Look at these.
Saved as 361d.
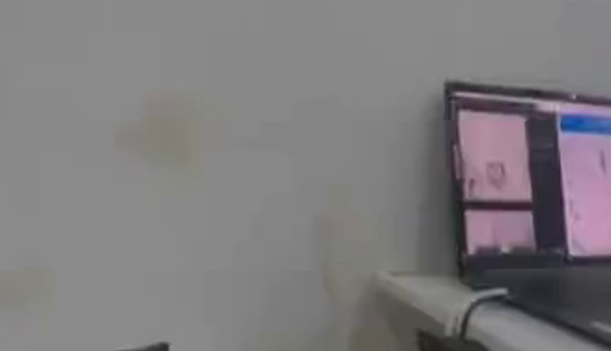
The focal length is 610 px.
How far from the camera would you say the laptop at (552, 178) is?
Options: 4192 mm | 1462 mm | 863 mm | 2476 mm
863 mm
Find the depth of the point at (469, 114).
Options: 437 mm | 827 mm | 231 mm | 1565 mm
827 mm
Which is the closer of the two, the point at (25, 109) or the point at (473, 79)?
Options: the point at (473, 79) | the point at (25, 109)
the point at (25, 109)
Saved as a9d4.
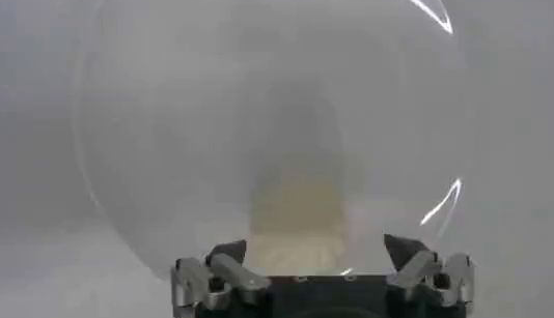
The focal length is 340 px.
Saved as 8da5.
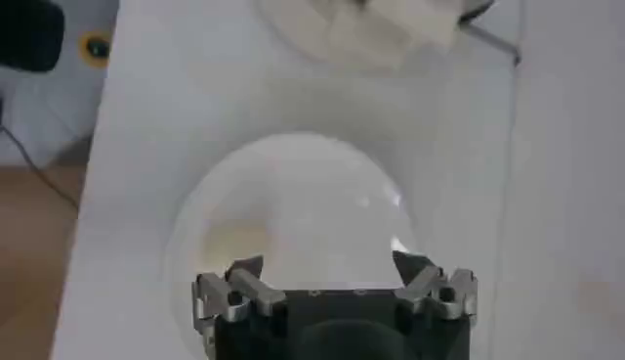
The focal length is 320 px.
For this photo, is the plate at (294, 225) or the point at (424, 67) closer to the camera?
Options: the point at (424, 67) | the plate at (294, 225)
the plate at (294, 225)
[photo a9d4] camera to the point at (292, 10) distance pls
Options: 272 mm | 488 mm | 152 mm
272 mm
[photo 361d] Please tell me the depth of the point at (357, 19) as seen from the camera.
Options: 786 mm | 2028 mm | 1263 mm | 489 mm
786 mm
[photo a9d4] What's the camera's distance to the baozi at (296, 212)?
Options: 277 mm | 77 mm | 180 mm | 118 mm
277 mm
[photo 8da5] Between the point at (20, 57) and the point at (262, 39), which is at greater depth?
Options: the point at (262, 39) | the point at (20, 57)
the point at (20, 57)
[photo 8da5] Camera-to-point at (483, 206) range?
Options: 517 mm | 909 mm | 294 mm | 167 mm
517 mm
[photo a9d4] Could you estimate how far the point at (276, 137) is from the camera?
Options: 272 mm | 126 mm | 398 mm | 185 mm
272 mm
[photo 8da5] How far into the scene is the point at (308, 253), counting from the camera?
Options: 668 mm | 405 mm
405 mm
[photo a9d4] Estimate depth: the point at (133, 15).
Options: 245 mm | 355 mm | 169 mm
245 mm
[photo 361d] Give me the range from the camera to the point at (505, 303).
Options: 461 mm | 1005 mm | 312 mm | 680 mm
680 mm
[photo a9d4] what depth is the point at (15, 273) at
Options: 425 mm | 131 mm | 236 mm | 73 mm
236 mm
